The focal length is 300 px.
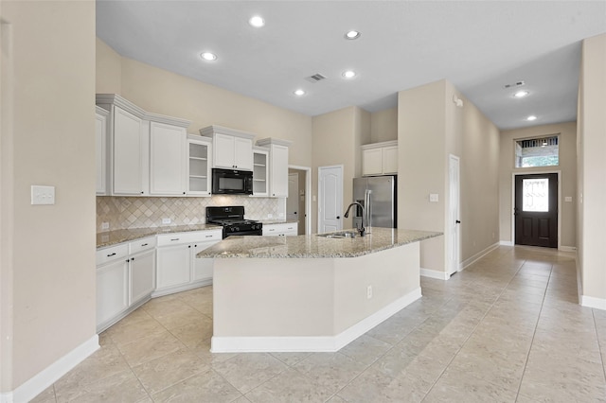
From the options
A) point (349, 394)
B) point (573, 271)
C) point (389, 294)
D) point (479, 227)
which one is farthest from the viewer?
point (479, 227)

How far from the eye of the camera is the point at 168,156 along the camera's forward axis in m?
3.84

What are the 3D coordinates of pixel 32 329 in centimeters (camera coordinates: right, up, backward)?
(-170, -81, -186)

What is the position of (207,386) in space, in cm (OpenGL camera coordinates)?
(-62, -120, -193)

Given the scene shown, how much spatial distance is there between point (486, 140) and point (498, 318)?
4764mm

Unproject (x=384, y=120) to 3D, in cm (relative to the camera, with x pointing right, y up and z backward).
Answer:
(165, 163, -596)

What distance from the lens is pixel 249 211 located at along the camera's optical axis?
5176 mm

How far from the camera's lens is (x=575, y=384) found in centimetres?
196

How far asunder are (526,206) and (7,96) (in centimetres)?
971

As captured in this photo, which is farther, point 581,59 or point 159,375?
point 581,59

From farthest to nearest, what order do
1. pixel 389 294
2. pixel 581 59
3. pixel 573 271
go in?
pixel 573 271 > pixel 581 59 > pixel 389 294

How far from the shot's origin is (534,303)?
3486mm

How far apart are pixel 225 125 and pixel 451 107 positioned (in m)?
3.60

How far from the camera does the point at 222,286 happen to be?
2.36 meters

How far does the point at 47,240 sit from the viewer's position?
1965 millimetres

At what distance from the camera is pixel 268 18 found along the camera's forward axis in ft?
9.75

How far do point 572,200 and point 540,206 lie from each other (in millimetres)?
663

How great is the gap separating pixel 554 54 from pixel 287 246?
13.6 feet

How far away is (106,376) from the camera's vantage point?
2.04m

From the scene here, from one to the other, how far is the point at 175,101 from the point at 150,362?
11.3 ft

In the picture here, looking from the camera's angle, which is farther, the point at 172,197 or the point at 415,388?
the point at 172,197

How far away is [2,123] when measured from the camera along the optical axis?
1726 mm
